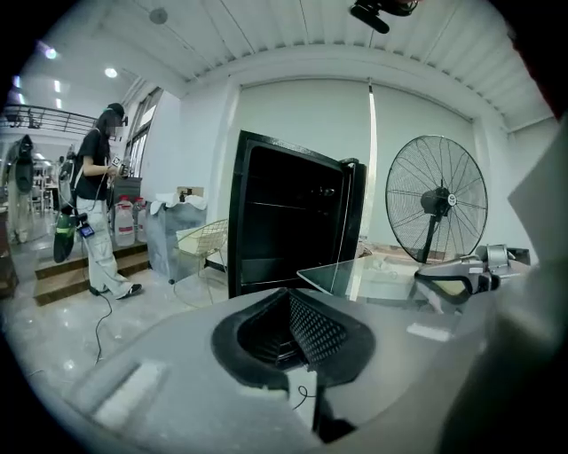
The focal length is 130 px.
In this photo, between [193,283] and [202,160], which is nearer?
[193,283]

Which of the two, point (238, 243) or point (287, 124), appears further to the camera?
point (287, 124)

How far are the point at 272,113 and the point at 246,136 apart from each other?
1.550 metres

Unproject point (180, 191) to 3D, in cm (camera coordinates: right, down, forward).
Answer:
(-143.2, -44.4, 152.1)

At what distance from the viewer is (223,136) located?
1.429 m

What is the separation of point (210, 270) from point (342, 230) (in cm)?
166.9

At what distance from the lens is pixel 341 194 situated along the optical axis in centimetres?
43.8

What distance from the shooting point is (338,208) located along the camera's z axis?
445mm

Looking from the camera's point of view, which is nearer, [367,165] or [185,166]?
[367,165]

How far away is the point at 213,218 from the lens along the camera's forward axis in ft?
5.147

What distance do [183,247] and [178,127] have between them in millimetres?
2044

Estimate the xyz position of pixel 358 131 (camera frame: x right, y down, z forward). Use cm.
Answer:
(77.6, -98.1, 115.3)

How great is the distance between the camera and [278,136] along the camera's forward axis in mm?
1359

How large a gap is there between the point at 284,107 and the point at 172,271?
220.2cm

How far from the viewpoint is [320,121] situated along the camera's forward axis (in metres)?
1.231

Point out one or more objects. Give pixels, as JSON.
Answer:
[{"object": "person", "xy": [98, 212]}, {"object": "fridge", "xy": [284, 222]}]

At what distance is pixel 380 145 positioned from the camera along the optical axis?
1118 millimetres

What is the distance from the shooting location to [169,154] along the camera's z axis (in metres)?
1.578
